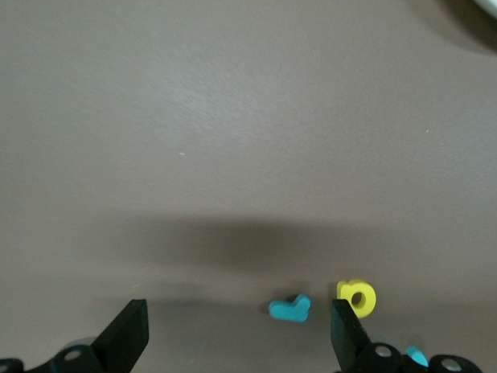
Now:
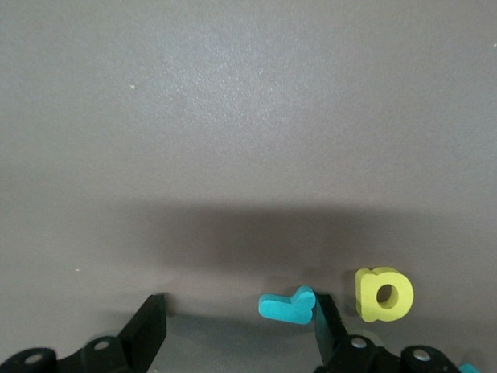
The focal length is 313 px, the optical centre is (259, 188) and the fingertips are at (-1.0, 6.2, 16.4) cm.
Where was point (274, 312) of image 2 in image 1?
[280, 314]
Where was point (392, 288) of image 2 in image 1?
[362, 295]
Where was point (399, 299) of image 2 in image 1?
[366, 302]
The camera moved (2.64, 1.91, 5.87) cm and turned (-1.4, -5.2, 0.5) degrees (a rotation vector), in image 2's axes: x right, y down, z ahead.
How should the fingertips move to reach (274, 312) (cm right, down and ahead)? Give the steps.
Same point in image 1: (280, 314)
Lens distortion: small
Corrected for the turn = (280, 314) rotated by (1.4, 5.2, -0.5) degrees = (310, 306)
Disparity in x = 310 - 274 = 36 px
Pixels from centre = 310 - 259 = 51 px
Depth = (focal length × move right - pixels from centre × move ahead) / disparity = (313 × 2.64 - 51 × 5.87) / 36 = (826.32 - 299.37) / 36 = 526.95 / 36 = 14.6 cm
Right of the camera = (x - centre x) × depth / focal length = (274 - 259) × 14.6 / 313 = 0.7 cm
Down from the camera = (y - centre y) × depth / focal length = (312 - 188) × 14.6 / 313 = 5.8 cm
Offset = (right, down, depth) - fingertips = (0.7, 5.8, 14.6) - (-1.0, 6.2, 16.4) = (1.7, -0.4, -1.8) cm
Between the fingers? yes
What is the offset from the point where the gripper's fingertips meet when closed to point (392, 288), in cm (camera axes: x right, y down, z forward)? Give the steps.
Same point in image 1: (362, 295)
Lens distortion: small
Corrected for the turn = (362, 295) rotated by (1.4, 5.2, -0.5) degrees = (394, 289)
Disparity in x = 394 - 392 = 2 px, too small to triangulate
Estimated depth ≈ 14.8 cm
Right of the camera = (x - centre x) × depth / focal length = (392 - 259) × 14.8 / 313 = 6.3 cm
Down from the camera = (y - centre y) × depth / focal length = (288 - 188) × 14.8 / 313 = 4.7 cm
Offset = (right, down, depth) - fingertips = (6.3, 4.7, 14.8) - (-1.0, 6.2, 16.4) = (7.3, -1.5, -1.6) cm
Between the fingers? no
